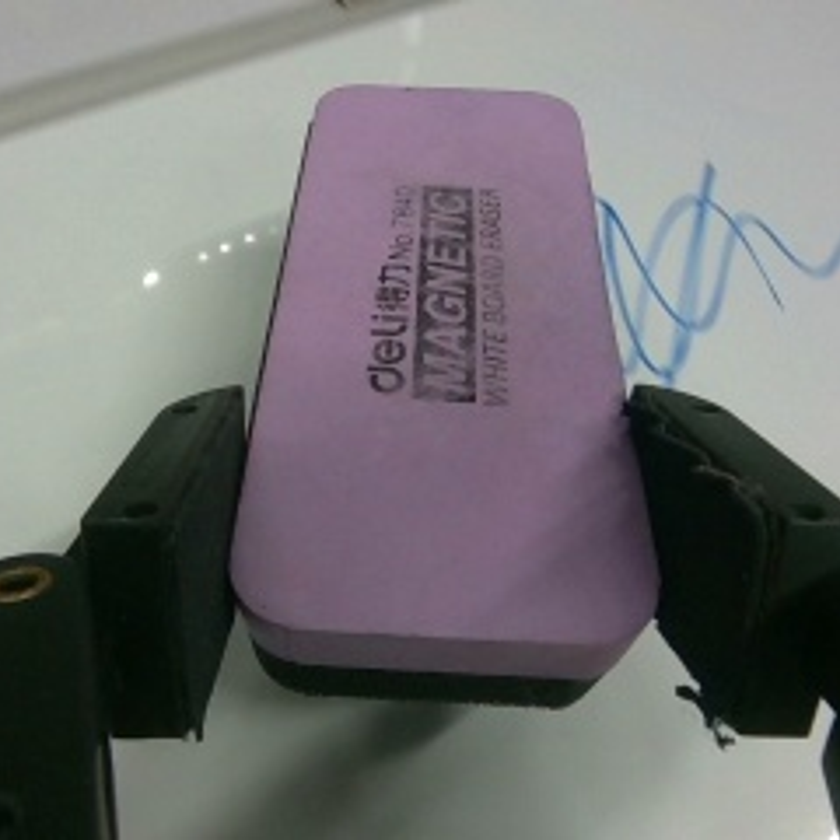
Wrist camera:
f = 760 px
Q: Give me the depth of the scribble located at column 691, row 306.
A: 18.7 centimeters.
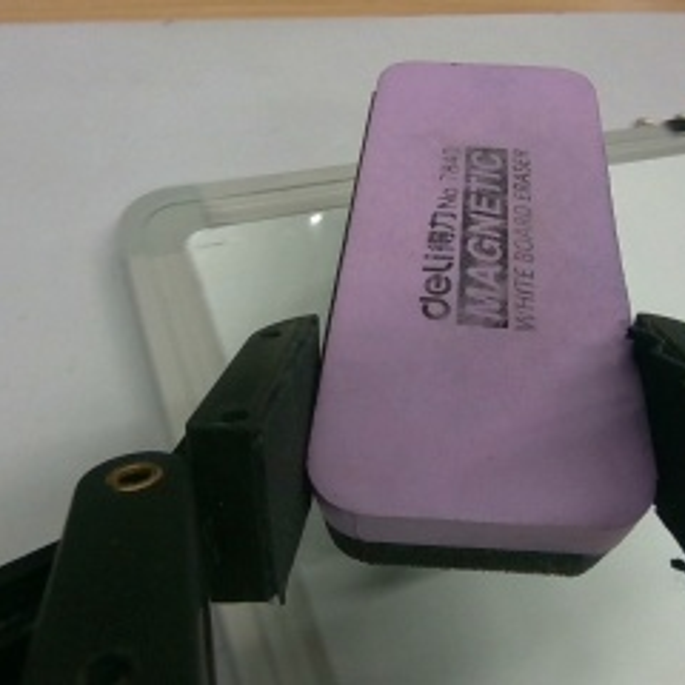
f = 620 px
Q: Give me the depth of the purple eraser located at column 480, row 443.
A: 8.6 centimeters.
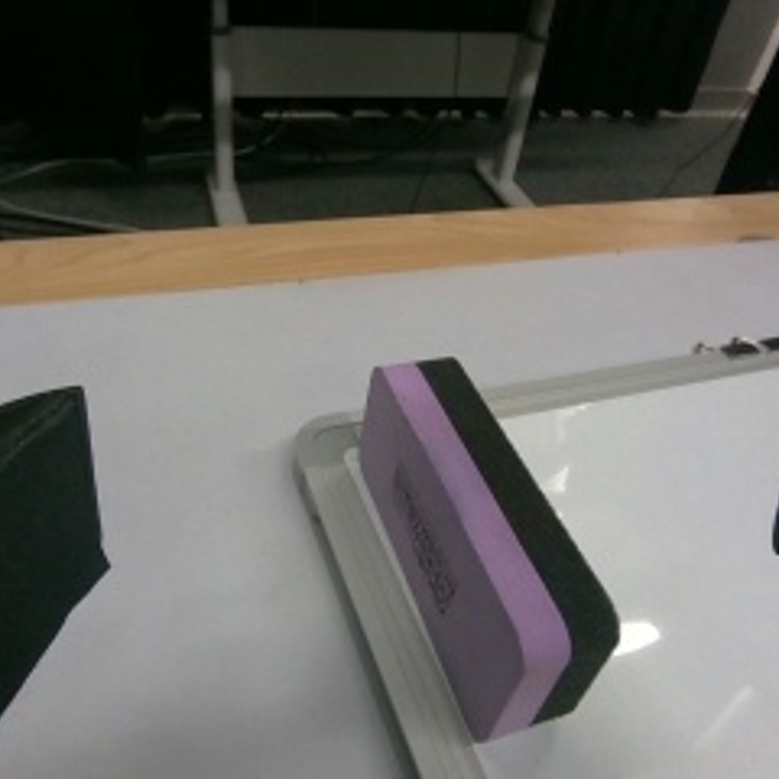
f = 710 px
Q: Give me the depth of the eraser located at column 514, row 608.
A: 16.6 centimeters.
